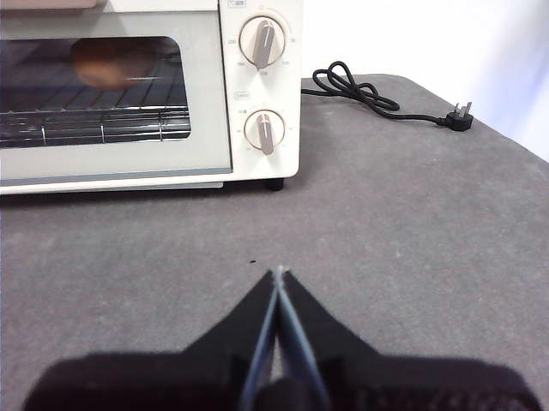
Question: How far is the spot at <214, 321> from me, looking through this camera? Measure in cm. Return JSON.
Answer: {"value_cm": 26.6}

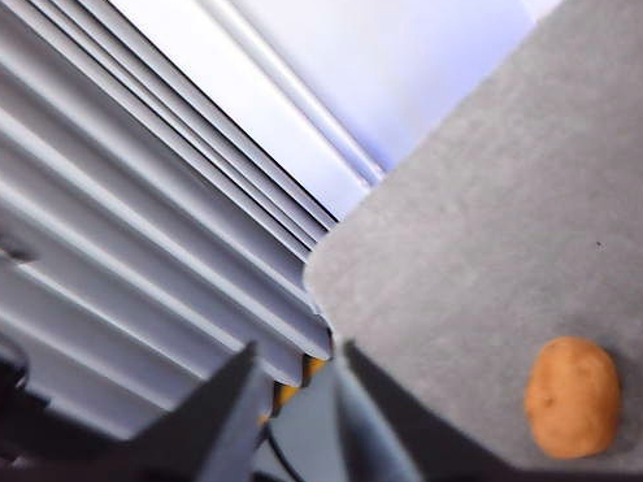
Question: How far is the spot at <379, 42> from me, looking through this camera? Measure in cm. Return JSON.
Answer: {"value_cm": 115.2}

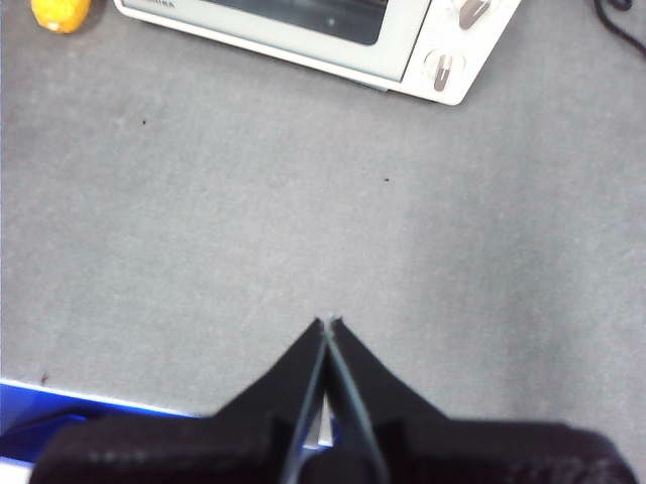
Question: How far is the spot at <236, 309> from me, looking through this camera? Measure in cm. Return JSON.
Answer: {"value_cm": 40.3}

